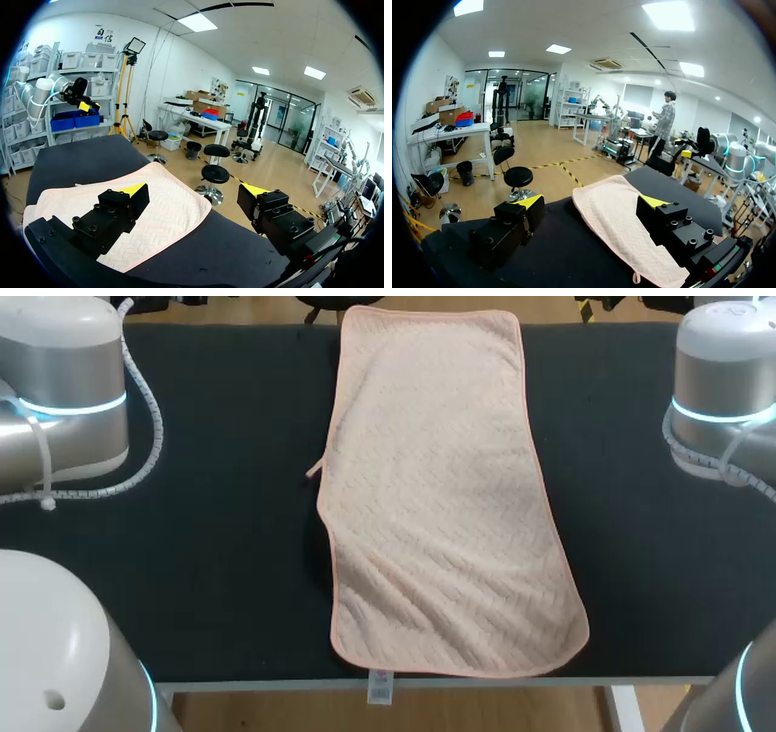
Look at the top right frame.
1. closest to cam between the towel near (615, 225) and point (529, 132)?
The towel near (615, 225)
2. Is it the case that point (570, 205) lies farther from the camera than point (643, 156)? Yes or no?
No
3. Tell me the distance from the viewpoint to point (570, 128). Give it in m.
4.17 meters
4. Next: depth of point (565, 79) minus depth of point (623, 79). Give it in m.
-0.49 meters
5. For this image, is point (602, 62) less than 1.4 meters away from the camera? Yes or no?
No
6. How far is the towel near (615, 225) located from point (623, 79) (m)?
4.46 meters
